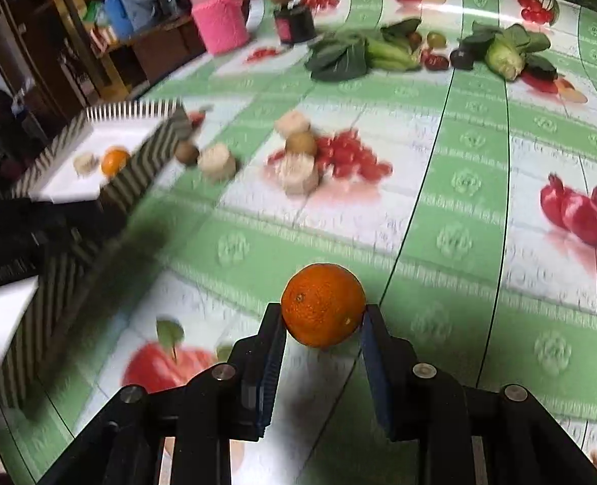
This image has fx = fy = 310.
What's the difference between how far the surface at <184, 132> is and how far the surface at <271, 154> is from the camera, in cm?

Around 4.5 cm, I think.

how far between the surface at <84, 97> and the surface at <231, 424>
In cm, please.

I get 489.8 cm.

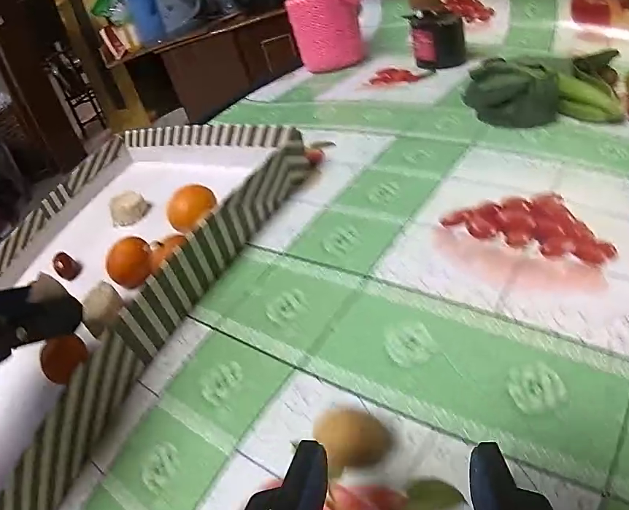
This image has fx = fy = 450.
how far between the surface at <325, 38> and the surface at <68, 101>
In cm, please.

I get 449.3 cm.

